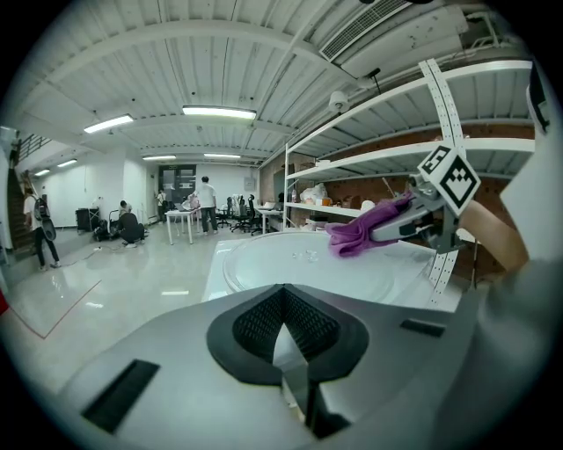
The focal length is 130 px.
Pixel 352,163 lies at roughly 0.94 metres from the camera.
The scene depth at pixel 398,160 is 0.73 metres.
The camera sees pixel 202,255 at a depth of 2.42 metres.
